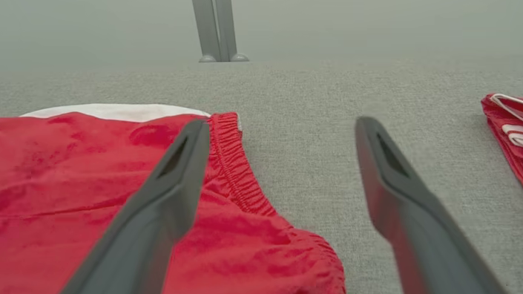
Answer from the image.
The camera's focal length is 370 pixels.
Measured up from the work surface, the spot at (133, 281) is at 13.3 centimeters.
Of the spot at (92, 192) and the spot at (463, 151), the spot at (92, 192) is higher.
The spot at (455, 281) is 13.1 centimeters above the work surface.
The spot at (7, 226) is 3.1 centimeters above the work surface.
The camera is 19.2 centimeters above the work surface.
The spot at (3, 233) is 3.0 centimeters above the work surface.
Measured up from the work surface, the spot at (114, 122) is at 2.1 centimeters.
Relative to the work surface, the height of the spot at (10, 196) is 3.8 centimeters.
